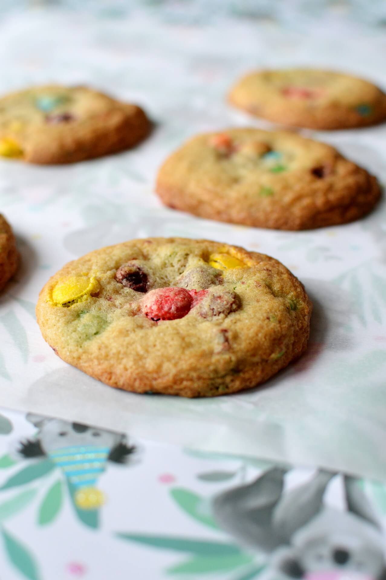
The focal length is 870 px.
Question: How long would the golden cookie crust at (x=182, y=340) be if I held it up to a ruler in meters? Roughly is fine. Answer in a sentence.
Answer: It measures roughly 0.07m.

Question: How far into the scene is the yellow m&m candy at (x=73, y=290), counting from the camera in meters? Roughly is fine. Tell me briefly.
Answer: Approximately 0.24m.

Question: Find the depth of the pink m&m candy at (x=167, y=303). In meters, please. Roughly is fine. Tell me briefly.
Answer: Roughly 0.23m from the viewpoint.

Question: Can you tell how far the golden cookie crust at (x=182, y=340) is from the camera in meters? Roughly is fine. Tell me briefly.
Answer: Around 0.22m.

